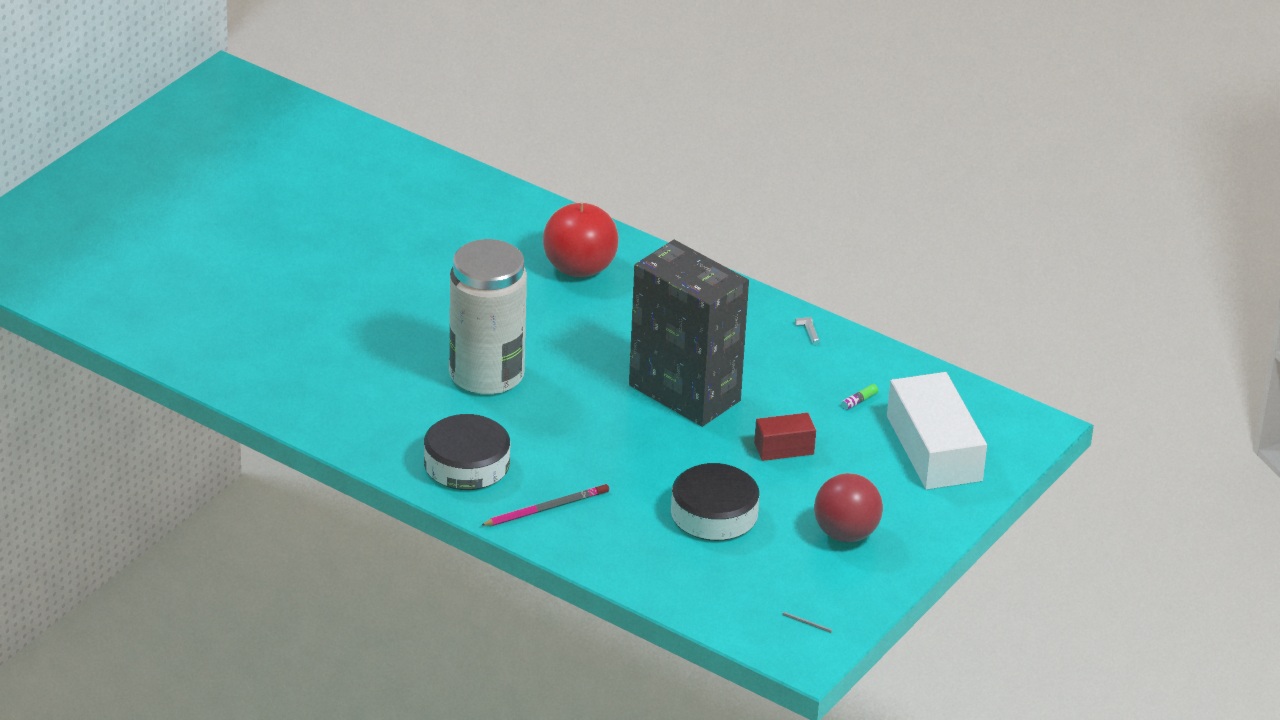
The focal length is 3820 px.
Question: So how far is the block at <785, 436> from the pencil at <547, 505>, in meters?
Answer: My estimate is 0.25 m.

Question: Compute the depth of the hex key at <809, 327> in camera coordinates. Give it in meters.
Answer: Depth: 3.97 m.

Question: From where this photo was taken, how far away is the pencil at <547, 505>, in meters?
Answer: Close to 3.72 m.

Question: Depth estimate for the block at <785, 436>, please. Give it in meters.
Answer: Its depth is about 3.79 m.

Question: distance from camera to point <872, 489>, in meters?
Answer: 3.68 m or so.

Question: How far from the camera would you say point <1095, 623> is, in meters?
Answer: 4.59 m or so.

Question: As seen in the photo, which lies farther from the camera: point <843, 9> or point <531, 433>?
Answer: Point <843, 9> is farther.

